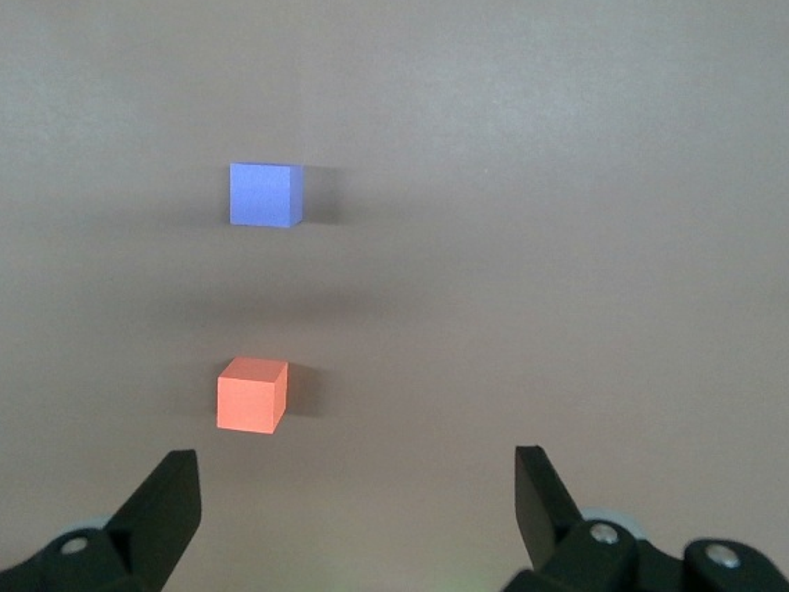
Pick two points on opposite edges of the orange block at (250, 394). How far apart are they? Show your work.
Actual size ≈ 7.7 cm
Edge pixels: (248, 430), (254, 359)
Apparent size = √((254 - 248)² + (430 - 359)²) = 71 px
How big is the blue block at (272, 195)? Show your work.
Actual size ≈ 7.2 cm
Edge pixels: (230, 195), (302, 195)
Apparent size = 302 - 230 = 72 px
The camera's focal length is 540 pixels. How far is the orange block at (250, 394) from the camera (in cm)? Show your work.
Depth = focal length · actual size / apparent size = 540 · 7.7 / 71 = 58.6 cm
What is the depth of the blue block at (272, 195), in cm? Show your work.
Depth = focal length · actual size / apparent size = 540 · 7.2 / 72 = 54.0 cm
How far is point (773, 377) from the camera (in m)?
0.597
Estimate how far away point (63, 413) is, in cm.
65.6
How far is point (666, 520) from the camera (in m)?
0.643
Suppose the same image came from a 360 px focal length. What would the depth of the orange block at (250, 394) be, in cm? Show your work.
Depth = focal length · actual size / apparent size = 360 · 7.7 / 71 = 39.0 cm
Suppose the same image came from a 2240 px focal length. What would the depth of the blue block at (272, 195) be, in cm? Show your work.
Depth = focal length · actual size / apparent size = 2240 · 7.2 / 72 = 224.0 cm
